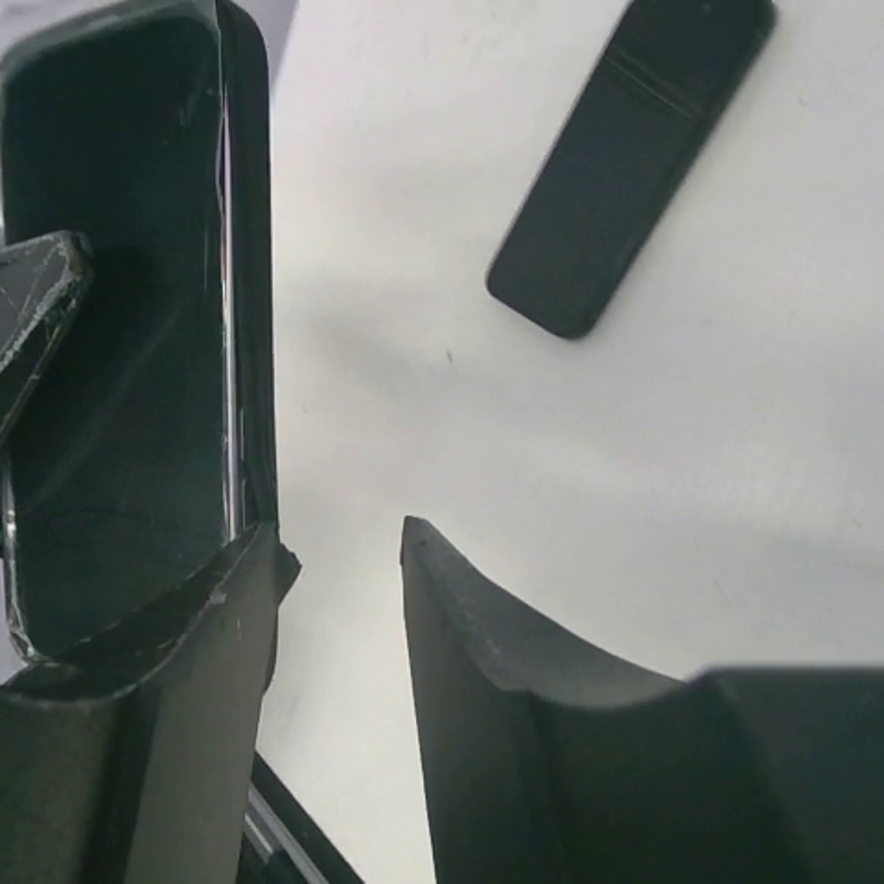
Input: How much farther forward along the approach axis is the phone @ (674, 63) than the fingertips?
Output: Around 22.8 centimeters forward.
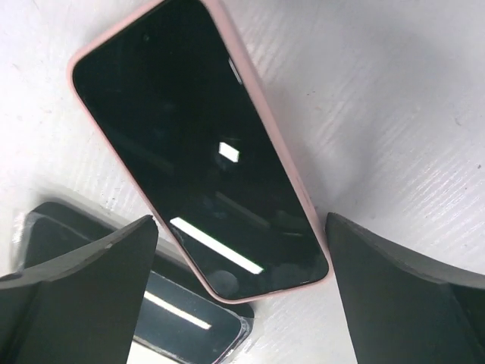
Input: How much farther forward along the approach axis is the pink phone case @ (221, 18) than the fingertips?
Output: Around 3.9 centimeters forward.
